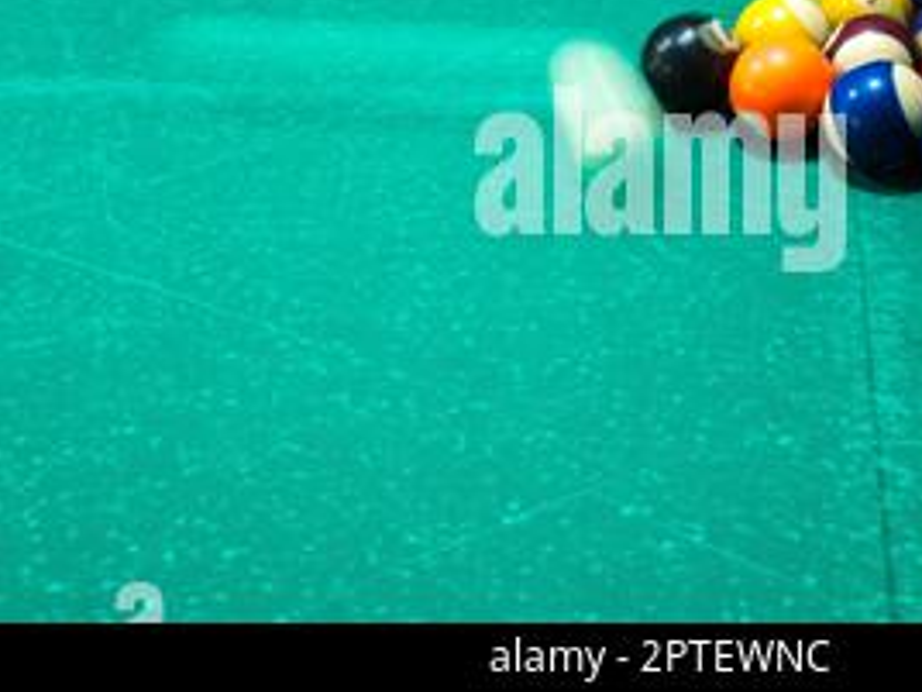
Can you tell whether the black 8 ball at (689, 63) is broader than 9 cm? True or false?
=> False.
